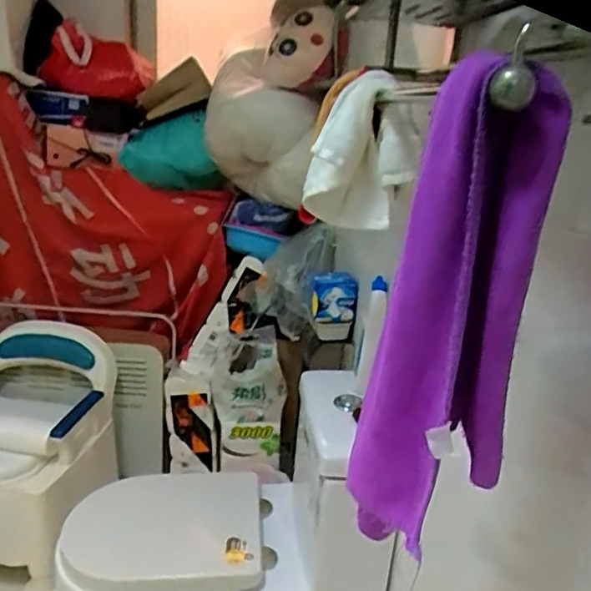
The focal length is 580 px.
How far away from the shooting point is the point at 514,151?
448 millimetres

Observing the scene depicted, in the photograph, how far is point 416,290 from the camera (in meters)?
0.479

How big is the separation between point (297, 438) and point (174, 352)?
539mm

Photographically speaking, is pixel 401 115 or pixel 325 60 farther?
pixel 325 60

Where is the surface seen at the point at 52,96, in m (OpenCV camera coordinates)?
(-0.933, -0.764, 2.213)

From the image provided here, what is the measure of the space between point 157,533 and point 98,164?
1385 mm

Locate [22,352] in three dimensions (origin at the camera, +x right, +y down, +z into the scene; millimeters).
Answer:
(-948, 199, 2008)

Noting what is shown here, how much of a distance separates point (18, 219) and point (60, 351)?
50.7cm

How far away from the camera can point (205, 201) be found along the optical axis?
212.6cm

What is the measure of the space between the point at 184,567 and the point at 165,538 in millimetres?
128

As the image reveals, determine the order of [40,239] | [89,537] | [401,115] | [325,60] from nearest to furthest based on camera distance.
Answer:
[401,115] < [89,537] < [325,60] < [40,239]

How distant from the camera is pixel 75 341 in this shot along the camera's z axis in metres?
1.950

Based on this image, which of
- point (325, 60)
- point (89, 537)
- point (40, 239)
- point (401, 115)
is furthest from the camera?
point (40, 239)

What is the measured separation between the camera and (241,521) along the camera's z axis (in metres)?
1.353

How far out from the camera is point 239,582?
3.789ft

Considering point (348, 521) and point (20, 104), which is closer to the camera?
point (348, 521)

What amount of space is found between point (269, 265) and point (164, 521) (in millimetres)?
957

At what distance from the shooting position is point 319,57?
1.821 metres

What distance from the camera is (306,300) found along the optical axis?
5.770 feet

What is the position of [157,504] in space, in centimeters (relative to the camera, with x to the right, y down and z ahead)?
(-33.6, 50.8, 140.2)

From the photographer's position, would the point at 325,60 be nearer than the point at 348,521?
No

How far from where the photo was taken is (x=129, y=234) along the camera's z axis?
2035mm

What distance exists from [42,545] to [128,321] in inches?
30.93
